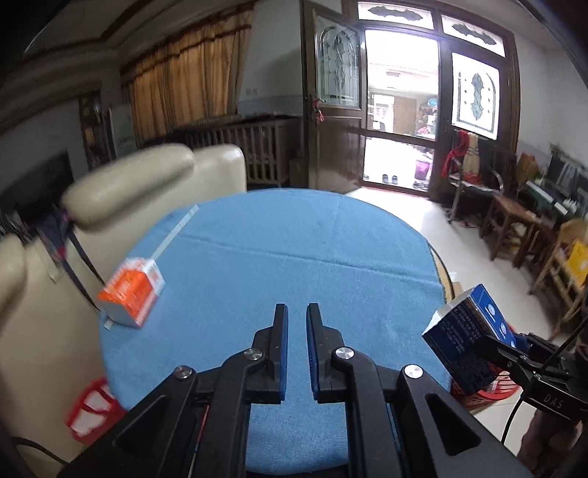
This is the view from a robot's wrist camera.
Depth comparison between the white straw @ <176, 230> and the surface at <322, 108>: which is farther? the surface at <322, 108>
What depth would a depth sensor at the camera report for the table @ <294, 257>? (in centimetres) 50.8 centimetres
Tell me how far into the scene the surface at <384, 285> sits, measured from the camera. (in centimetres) 42.3 centimetres
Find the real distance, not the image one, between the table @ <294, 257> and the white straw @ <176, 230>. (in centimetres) 39.4 centimetres
